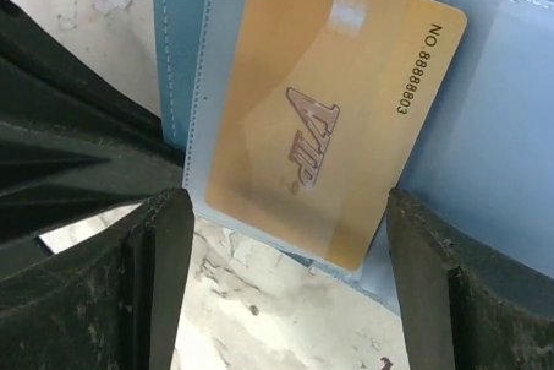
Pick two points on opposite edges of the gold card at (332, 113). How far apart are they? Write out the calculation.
Physical size ≈ 5.4 cm
Endpoints: (230, 76), (413, 143)
Size in the image = √((413 − 230)² + (143 − 76)²) = 195 px
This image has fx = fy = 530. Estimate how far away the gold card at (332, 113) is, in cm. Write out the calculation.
Depth = focal length × physical size / size in the image = 530 × 5.4 / 195 = 14.7 cm
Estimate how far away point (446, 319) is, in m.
0.085
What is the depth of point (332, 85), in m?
0.140
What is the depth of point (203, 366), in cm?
22.3
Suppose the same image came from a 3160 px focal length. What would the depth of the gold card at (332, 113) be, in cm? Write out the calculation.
Depth = focal length × physical size / size in the image = 3160 × 5.4 / 195 = 87.5 cm
